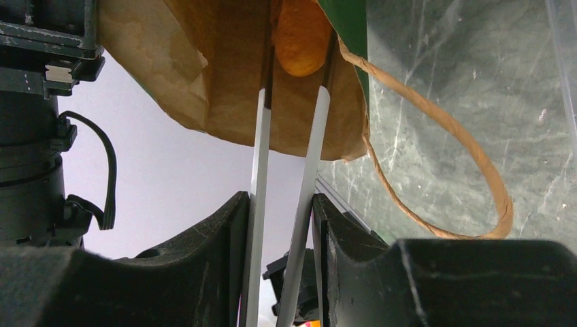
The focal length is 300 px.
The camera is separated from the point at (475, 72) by 184 millimetres.
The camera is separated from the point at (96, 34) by 152 millimetres.
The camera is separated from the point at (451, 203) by 242 millimetres.
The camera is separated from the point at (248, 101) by 217 millimetres.
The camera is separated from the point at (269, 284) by 373 millimetres.
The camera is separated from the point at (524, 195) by 176 millimetres.
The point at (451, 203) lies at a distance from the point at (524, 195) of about 68 millimetres.
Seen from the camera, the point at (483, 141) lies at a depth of 193 millimetres.
